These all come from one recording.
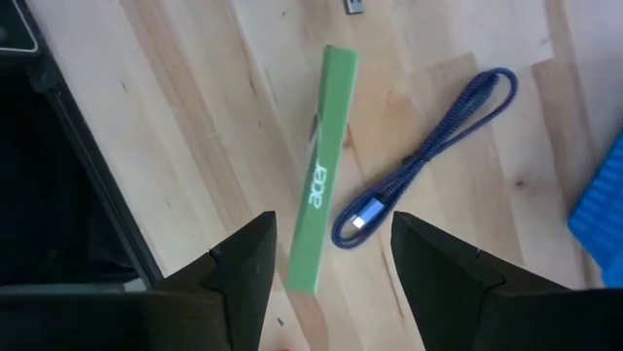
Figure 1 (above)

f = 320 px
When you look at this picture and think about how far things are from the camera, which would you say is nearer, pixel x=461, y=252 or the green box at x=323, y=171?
pixel x=461, y=252
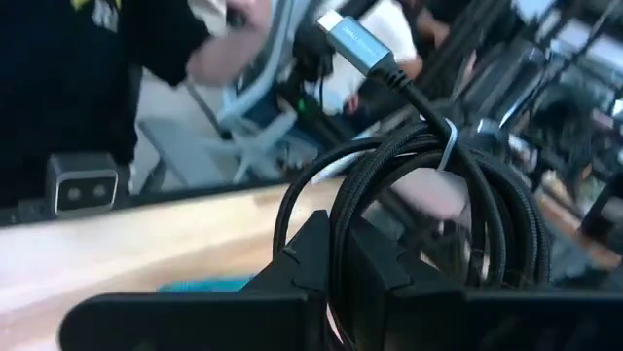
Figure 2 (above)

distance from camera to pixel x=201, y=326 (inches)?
1.4
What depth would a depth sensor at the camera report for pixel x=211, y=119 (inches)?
74.4
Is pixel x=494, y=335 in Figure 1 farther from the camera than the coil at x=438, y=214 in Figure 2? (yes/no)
no
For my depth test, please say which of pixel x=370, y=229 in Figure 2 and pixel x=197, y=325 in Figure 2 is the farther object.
pixel x=370, y=229 in Figure 2
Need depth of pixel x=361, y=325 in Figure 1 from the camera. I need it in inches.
9.9
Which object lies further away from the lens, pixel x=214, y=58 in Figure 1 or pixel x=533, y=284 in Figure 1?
pixel x=214, y=58 in Figure 1
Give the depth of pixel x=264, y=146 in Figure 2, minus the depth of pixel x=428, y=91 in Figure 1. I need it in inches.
48.1
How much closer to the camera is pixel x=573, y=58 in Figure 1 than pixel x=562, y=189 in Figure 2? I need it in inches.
45.7
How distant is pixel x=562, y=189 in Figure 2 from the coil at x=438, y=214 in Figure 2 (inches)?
56.7
